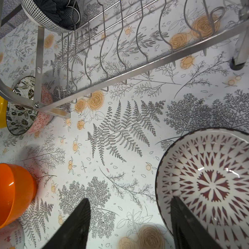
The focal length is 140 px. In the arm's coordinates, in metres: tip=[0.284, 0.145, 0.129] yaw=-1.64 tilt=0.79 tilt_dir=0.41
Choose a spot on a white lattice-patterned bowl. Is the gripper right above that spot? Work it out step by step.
White lattice-patterned bowl: at (229, 187)
Spot straight below the gripper: (154, 187)
Error right in the image ≈ 0.075 m
Error up in the image ≈ 0.000 m
Image right, in the arm's axes = (cos(yaw), sin(yaw)) = (cos(-1.64), sin(-1.64)) = (-0.069, -0.998)
Image up, in the arm's axes = (-sin(yaw), cos(yaw)) = (0.998, -0.069)
Move = error right × image right + error up × image up = 0.075 × (-0.069, -0.998) + 0.000 × (0.998, -0.069) = (-0.005, -0.075) m
Target = tip + move = (0.284, 0.145) + (-0.005, -0.075) = (0.279, 0.070) m
Length of the move = √((-0.005)² + (-0.075)²) = 0.075 m
Lined up (within 0.02 m)? 0.075 ≥ 0.02, so no
